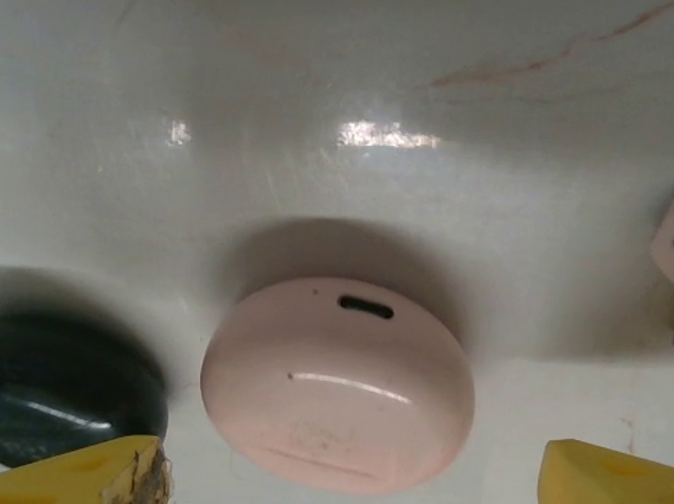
The width across the pink case at (337, 386) works out to 1.8 inches.
Between the pink case at (337, 386) and the black case at (43, 386), the object deeper in the scene is the black case.
